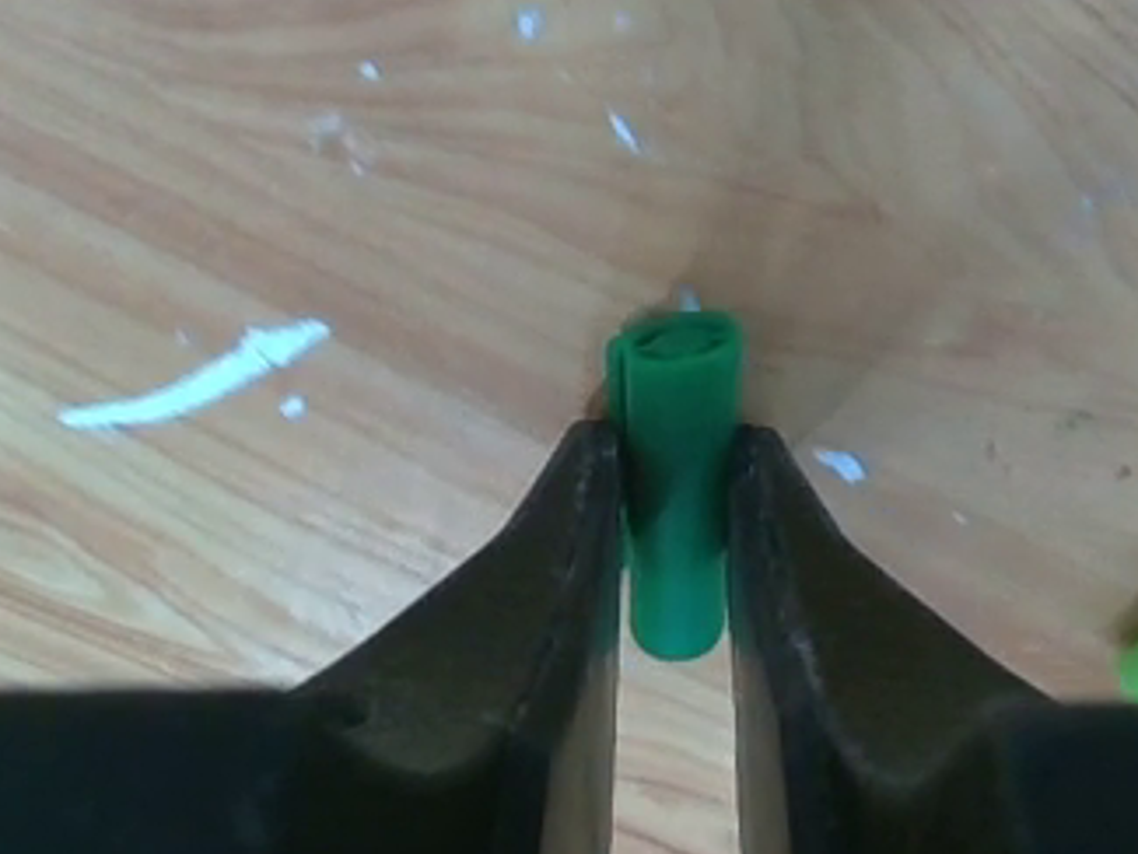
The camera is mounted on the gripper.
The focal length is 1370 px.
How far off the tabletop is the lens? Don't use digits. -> Five inches
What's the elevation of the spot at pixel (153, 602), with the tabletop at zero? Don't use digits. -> Zero inches
